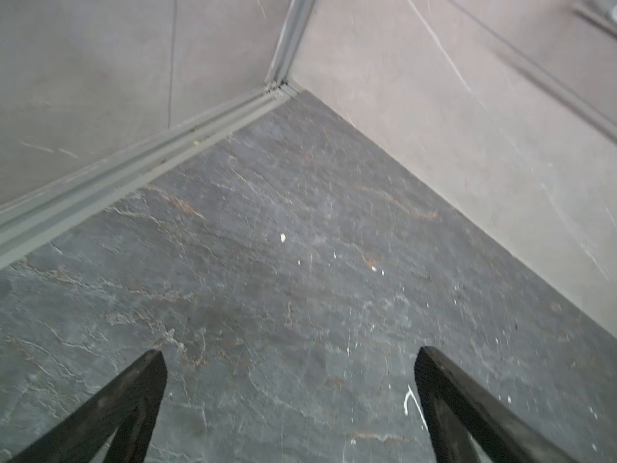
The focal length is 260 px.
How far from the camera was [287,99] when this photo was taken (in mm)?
474

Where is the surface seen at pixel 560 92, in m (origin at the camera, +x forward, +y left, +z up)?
(0.409, -0.378, 0.196)

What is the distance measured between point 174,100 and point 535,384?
0.612 metres

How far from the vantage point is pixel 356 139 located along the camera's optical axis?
19.94 inches

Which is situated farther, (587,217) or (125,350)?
(587,217)

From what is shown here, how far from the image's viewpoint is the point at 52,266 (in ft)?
0.640

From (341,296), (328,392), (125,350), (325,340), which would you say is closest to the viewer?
(125,350)

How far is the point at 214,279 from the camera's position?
24.9cm

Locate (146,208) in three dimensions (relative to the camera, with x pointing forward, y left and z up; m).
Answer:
(0.252, 0.165, 0.022)

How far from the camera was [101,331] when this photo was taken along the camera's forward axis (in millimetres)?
190

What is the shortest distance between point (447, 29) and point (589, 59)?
19.1cm

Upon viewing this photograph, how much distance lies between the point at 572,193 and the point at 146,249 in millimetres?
653

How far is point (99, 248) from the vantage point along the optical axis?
0.216 metres

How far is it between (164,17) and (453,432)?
1.241 ft

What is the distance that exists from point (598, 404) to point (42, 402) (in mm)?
653

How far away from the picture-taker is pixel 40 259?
0.193m

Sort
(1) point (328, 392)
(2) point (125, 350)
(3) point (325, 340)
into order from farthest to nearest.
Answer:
(3) point (325, 340) → (1) point (328, 392) → (2) point (125, 350)

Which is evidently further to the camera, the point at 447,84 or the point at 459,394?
the point at 447,84

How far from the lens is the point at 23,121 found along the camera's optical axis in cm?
20.7

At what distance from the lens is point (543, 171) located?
472 millimetres

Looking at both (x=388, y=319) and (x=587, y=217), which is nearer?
(x=388, y=319)

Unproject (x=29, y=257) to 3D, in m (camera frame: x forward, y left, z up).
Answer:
(0.191, 0.221, -0.019)
